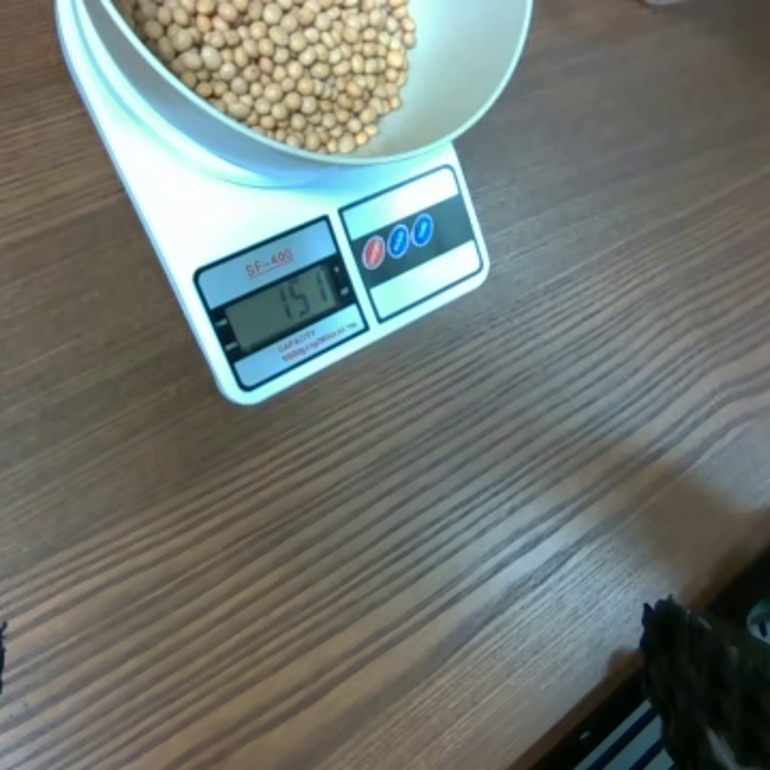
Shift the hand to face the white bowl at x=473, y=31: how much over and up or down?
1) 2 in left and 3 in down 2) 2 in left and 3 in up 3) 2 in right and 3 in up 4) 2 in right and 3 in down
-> 3
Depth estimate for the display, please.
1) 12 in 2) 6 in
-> 1
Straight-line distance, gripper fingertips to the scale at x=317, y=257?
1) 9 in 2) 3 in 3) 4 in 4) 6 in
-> 1
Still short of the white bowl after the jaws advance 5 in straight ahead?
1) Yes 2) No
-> 1
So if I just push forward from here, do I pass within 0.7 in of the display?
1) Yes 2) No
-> 2
